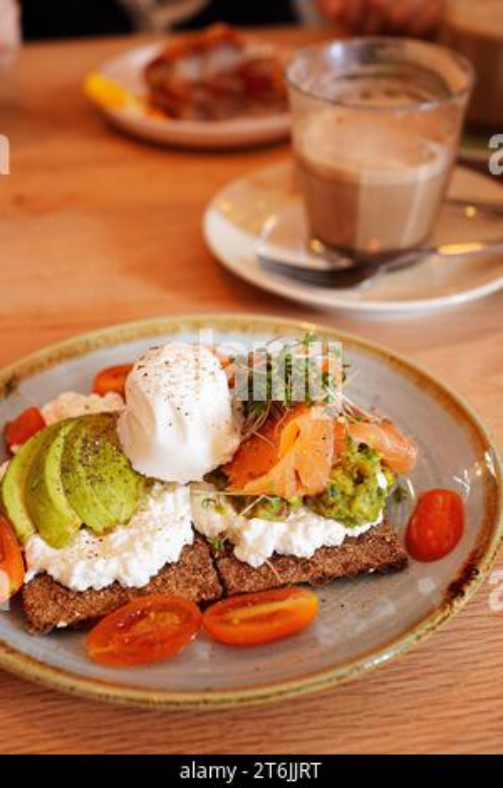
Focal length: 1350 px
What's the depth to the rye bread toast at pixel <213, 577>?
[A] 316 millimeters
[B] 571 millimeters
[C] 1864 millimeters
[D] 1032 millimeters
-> B
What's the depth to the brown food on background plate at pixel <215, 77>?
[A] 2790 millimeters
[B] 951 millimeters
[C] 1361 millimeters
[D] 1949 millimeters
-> B
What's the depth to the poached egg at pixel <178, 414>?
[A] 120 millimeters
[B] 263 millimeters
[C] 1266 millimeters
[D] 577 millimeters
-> D
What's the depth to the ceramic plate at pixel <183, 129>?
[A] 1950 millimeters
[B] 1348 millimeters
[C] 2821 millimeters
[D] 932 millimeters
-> D
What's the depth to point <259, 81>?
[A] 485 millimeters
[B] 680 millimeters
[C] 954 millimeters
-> C
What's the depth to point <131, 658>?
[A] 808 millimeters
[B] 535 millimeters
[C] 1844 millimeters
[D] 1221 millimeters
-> B
